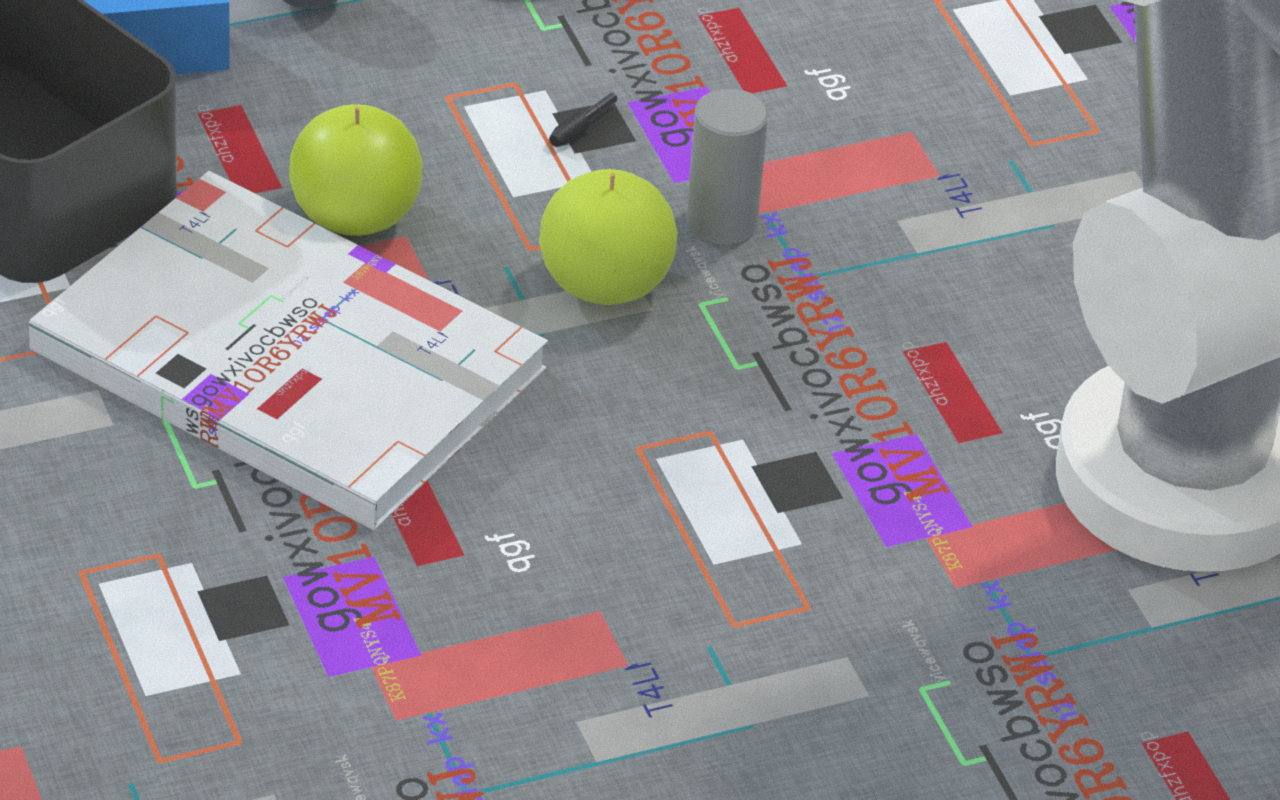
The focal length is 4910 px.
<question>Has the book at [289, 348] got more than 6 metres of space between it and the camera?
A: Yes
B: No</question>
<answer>B</answer>
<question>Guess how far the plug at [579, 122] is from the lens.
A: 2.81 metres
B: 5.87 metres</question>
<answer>A</answer>
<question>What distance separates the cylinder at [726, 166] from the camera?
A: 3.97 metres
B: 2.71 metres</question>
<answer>B</answer>
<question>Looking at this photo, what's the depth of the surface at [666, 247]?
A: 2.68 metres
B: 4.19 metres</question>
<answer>A</answer>
